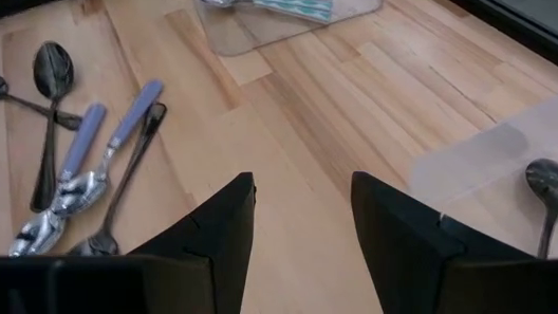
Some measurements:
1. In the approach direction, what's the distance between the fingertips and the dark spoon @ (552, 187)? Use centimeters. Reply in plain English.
Along the gripper's pointing direction, the dark spoon @ (552, 187) lies ahead of the fingertips by 13.2 centimetres.
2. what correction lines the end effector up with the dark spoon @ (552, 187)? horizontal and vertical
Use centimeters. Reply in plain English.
The alignment correction needed for the dark spoon @ (552, 187) in the gripper's frame is 20.3 centimetres to the right and 8.1 centimetres down.
